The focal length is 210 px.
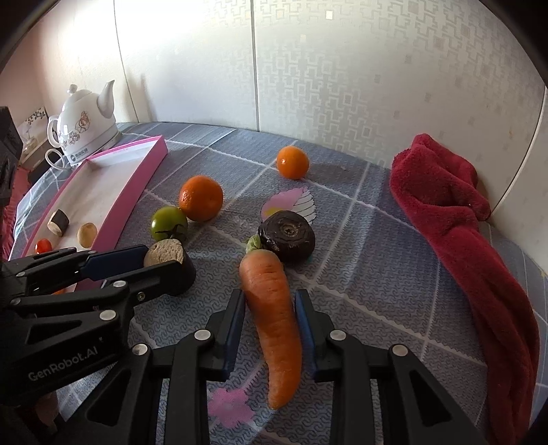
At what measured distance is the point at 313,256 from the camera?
0.163 m

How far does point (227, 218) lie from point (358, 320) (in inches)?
5.48

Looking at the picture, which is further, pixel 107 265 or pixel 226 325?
pixel 107 265

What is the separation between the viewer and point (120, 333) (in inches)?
2.23

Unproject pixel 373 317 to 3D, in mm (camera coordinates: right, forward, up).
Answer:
(74, 129, -56)

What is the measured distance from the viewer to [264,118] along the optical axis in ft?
0.942

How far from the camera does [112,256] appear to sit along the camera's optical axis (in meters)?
0.117

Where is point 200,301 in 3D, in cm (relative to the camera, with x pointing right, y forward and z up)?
(-5.0, 14.2, -4.5)

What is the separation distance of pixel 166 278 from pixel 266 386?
0.091m

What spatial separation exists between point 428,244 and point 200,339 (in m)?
0.208

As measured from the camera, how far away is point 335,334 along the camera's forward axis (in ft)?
0.257

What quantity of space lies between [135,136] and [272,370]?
0.479 metres

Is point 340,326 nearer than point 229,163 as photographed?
Yes

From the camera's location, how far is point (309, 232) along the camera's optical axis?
151 millimetres

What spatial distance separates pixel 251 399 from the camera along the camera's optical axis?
10.1 centimetres

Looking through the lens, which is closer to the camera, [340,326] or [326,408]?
[326,408]

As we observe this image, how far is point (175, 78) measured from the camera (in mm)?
282
